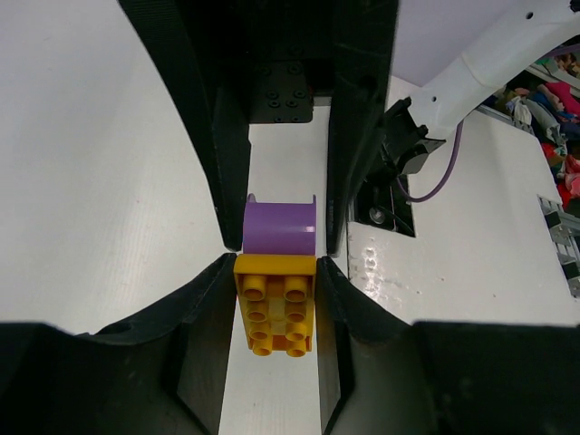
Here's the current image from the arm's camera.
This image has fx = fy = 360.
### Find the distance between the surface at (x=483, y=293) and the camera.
roughly 58.8 centimeters

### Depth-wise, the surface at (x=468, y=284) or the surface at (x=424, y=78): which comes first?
the surface at (x=468, y=284)

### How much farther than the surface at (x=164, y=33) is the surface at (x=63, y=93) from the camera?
roughly 32.2 centimeters

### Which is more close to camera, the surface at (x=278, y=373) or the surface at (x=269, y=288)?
the surface at (x=269, y=288)

